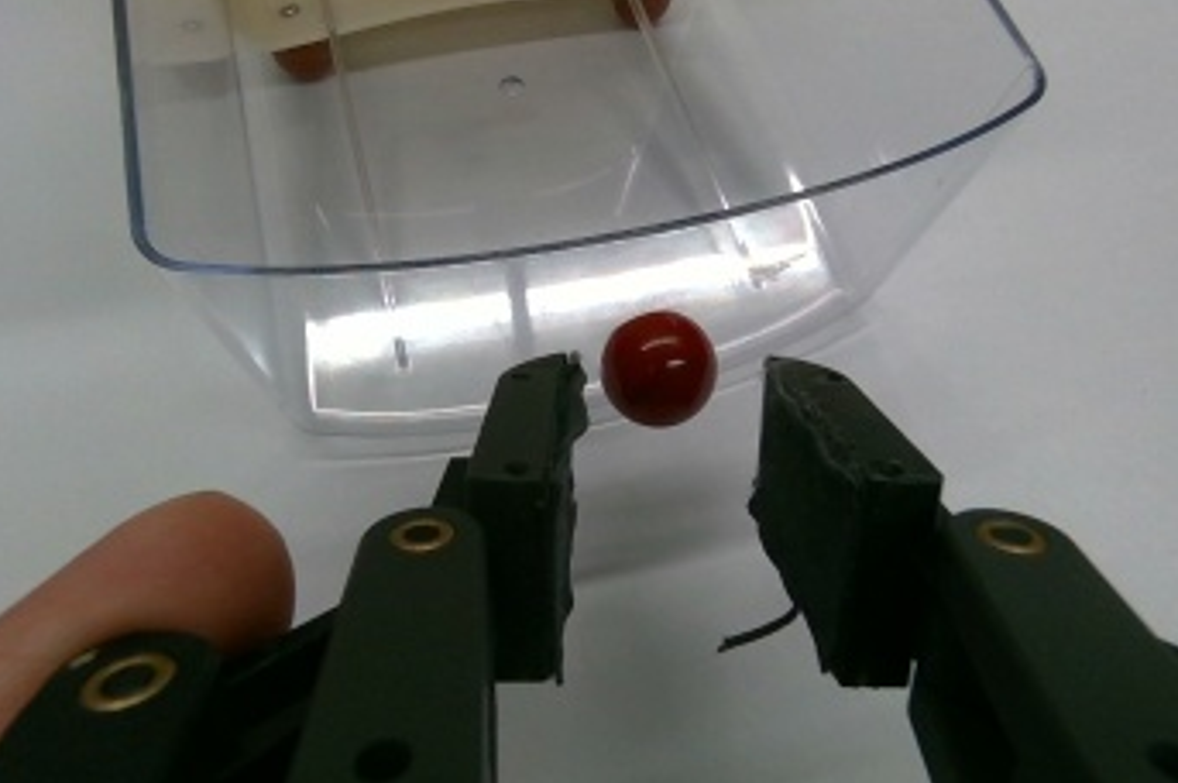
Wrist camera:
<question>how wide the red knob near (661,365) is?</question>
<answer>0.6 in</answer>
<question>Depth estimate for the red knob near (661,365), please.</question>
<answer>4.0 in</answer>
